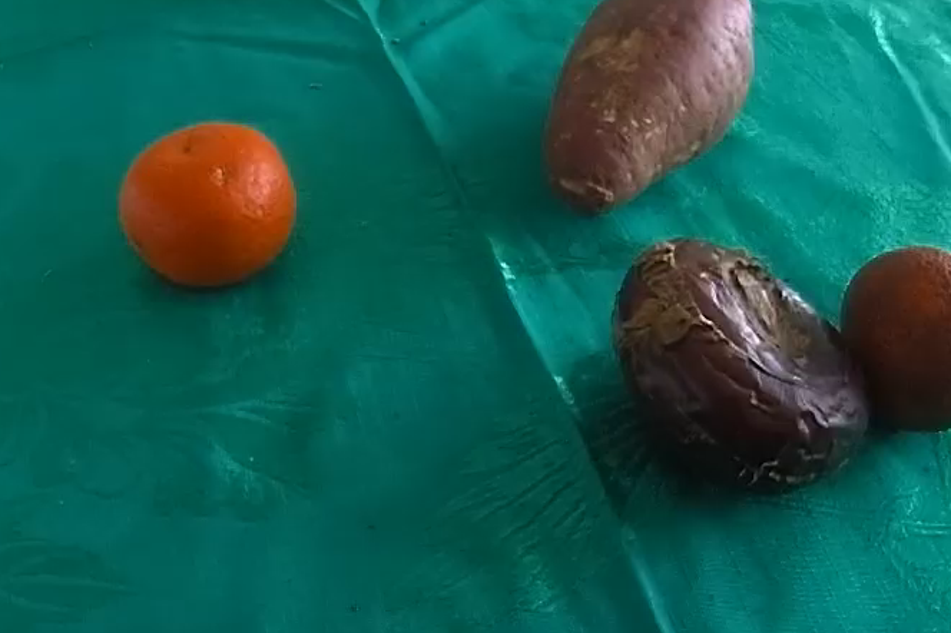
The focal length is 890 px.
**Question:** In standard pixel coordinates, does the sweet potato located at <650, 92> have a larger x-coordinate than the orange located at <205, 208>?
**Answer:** Yes

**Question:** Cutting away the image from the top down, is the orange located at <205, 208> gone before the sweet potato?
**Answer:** No

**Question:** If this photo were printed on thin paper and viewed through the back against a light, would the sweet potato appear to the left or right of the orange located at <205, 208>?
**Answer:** Left

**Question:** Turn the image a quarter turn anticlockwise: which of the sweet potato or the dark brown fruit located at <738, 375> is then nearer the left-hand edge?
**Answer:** The sweet potato

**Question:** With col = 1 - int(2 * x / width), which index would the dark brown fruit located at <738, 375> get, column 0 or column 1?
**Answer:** Column 0

